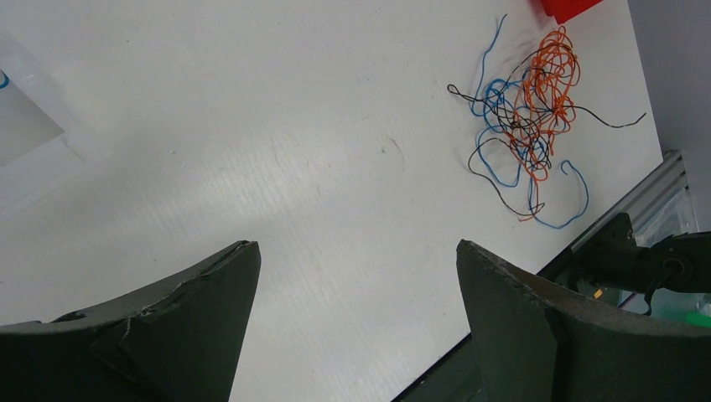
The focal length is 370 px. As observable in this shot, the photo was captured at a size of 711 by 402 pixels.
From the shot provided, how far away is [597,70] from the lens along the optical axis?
0.511 m

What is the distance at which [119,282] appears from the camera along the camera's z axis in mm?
258

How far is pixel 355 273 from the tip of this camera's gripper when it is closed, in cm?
20.2

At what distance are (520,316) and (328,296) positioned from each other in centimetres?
25.9

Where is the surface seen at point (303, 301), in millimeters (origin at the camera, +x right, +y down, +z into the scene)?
(-51, 86, 322)

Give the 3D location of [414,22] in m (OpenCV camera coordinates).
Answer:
(0.055, -0.186, 0.367)

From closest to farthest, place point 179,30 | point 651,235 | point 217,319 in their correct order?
1. point 217,319
2. point 179,30
3. point 651,235

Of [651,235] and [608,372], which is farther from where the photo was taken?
[651,235]

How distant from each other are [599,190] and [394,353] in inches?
15.17

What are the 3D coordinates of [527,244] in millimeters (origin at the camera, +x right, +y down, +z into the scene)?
(209, 49, 454)

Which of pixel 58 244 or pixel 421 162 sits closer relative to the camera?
pixel 58 244

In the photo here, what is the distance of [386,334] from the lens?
363 mm

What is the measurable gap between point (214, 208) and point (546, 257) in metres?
0.407

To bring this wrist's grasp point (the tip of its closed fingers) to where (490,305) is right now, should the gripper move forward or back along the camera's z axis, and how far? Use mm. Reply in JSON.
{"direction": "back", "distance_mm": 38}

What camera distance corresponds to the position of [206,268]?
10.8 cm

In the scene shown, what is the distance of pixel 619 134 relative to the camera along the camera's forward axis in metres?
0.540

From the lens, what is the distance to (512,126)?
1.421 feet

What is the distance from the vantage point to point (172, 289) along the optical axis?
0.091 metres

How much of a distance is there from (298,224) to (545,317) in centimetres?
25.8

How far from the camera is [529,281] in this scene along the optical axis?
97 millimetres

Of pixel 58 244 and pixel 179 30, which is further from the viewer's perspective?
pixel 179 30

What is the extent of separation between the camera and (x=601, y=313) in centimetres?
7.4

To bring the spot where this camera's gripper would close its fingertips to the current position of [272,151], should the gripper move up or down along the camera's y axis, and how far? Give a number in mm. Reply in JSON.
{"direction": "up", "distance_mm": 64}

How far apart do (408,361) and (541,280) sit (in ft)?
1.018

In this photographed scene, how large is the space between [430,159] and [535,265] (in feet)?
0.689

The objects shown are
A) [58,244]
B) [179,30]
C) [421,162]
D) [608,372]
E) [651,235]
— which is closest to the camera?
[608,372]

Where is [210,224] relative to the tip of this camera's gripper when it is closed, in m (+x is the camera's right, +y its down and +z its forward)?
(-0.117, -0.003, 0.136)
